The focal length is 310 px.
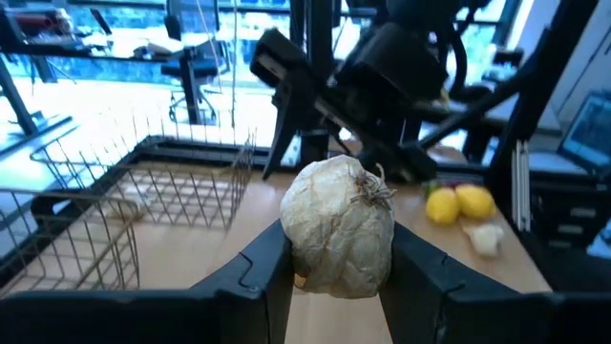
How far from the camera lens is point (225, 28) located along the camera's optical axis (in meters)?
3.014

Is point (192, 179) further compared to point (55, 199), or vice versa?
point (192, 179)

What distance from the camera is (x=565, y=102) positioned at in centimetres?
252.0

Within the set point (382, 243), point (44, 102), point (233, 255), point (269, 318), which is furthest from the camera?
point (44, 102)

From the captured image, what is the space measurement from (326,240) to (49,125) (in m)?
3.123

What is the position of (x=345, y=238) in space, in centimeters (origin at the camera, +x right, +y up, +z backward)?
(1.0, -1.6, -8.2)

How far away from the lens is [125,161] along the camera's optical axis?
1.971 feet

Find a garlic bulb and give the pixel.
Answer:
(336, 226)

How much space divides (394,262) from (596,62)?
3.203 metres

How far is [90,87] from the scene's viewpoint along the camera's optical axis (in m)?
3.133

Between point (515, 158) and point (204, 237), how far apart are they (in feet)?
1.788

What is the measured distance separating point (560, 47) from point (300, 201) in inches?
21.69

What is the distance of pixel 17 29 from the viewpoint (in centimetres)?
172.5

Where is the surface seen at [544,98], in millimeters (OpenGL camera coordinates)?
(379, 123, -491)

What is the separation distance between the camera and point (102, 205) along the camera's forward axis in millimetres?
514

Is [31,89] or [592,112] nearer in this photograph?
[592,112]

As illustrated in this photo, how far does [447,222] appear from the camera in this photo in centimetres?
50.6

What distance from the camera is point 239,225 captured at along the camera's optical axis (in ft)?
1.620
